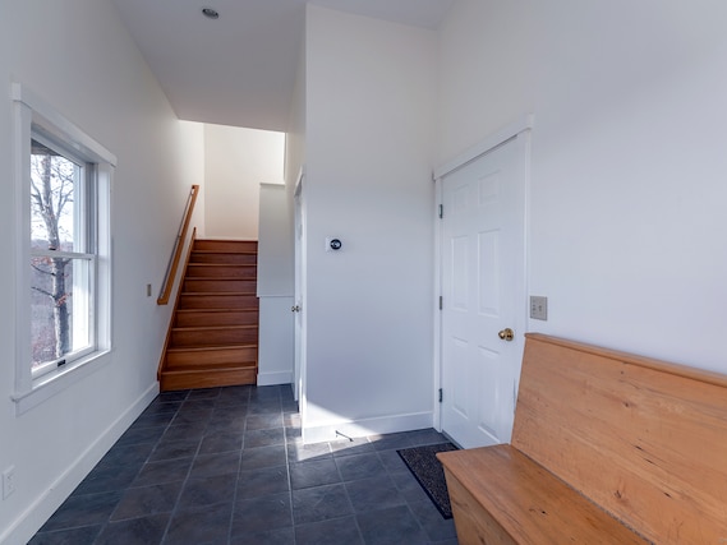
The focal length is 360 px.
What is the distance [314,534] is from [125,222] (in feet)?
8.53

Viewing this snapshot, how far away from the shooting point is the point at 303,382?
2613 mm

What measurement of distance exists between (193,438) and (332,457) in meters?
1.10

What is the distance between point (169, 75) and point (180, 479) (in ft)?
11.5

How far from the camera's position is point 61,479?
196 centimetres

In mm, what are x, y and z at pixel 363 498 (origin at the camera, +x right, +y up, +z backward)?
(4, -1238, -1947)

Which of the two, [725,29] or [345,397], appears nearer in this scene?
[725,29]

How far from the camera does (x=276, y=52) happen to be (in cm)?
309

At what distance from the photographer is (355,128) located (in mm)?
2627

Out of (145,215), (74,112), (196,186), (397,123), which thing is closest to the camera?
(74,112)

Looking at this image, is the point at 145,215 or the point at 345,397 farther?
the point at 145,215

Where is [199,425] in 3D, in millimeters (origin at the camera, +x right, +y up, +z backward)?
(-1311, -1236, -2914)

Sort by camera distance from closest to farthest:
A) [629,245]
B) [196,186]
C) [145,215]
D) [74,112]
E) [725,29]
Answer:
1. [725,29]
2. [629,245]
3. [74,112]
4. [145,215]
5. [196,186]

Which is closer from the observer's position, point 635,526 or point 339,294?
point 635,526

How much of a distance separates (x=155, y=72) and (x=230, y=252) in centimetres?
276

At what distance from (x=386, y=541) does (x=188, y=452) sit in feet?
5.13

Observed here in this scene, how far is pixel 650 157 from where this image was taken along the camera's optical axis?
1.21 metres

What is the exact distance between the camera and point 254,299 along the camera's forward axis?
4856 mm

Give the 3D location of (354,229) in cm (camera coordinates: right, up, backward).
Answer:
(-6, 32, -263)

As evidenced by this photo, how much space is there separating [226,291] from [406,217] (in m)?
3.26

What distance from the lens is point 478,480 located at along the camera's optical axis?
4.36 ft

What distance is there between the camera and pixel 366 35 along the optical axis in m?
2.65

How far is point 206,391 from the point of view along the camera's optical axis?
3750mm
